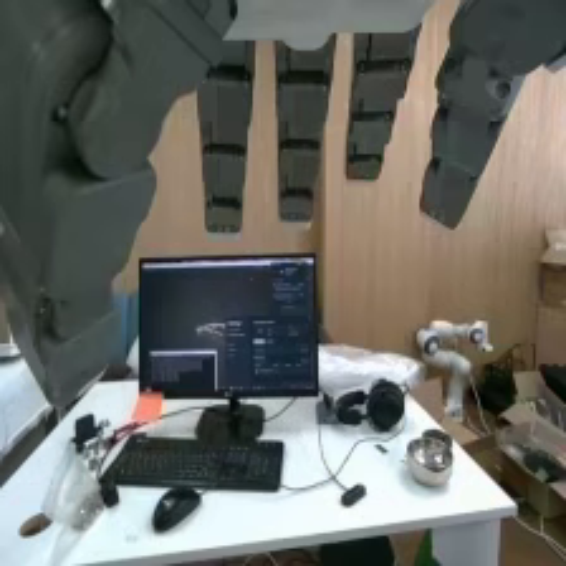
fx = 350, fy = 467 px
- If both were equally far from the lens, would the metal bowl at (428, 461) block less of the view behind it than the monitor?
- Yes.
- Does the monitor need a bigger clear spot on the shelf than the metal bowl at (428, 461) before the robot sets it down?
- Yes.
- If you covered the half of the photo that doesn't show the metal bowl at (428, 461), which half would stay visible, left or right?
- Right.
